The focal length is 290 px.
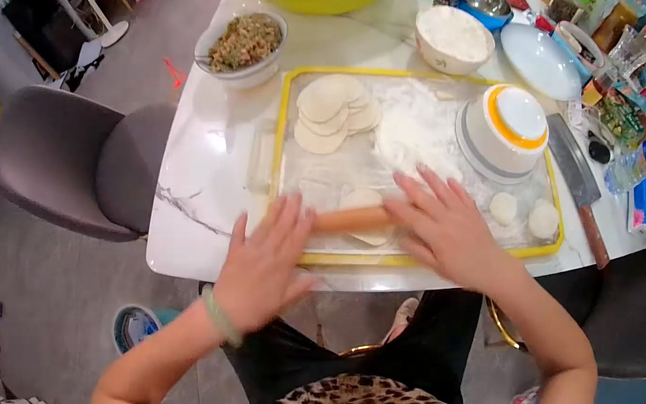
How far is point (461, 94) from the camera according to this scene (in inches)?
15.87

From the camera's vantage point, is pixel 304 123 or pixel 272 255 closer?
pixel 272 255

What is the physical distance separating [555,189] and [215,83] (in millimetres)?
598

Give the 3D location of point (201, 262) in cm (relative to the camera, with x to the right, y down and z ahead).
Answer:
(-16.1, 8.2, 35.7)

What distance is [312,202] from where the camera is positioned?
1.188 feet

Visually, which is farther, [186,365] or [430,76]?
[430,76]

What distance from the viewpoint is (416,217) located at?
30.9 centimetres

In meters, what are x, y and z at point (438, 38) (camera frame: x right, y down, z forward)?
(0.181, -0.252, 0.373)

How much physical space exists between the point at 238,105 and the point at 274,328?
1.491ft

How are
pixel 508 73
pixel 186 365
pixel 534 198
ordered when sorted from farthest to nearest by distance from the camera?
pixel 508 73 → pixel 534 198 → pixel 186 365

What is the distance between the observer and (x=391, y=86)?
40.8cm

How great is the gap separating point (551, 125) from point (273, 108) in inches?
19.65

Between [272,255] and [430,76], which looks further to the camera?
[430,76]

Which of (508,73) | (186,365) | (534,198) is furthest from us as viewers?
(508,73)

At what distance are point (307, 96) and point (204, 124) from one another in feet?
0.57

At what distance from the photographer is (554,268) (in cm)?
33.6

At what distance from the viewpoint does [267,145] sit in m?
0.41

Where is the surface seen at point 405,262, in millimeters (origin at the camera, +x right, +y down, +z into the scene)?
(100, 75, 341)

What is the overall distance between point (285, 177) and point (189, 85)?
0.908ft

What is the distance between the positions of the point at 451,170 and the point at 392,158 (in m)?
0.09

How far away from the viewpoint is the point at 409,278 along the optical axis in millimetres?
345

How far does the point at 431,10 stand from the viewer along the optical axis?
1.275 feet

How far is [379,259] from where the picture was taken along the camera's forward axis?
13.50 inches
